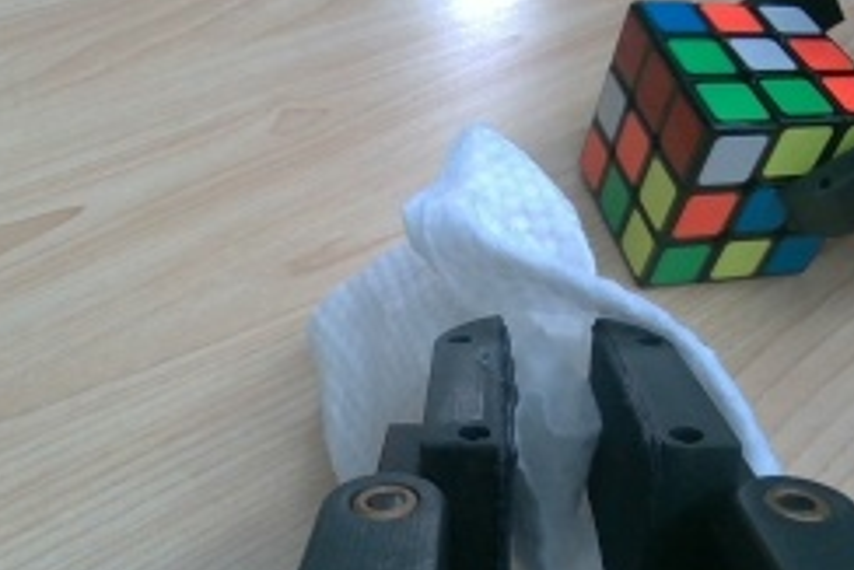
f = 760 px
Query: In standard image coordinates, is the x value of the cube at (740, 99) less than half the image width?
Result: no
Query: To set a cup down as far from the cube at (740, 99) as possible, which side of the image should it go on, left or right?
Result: left
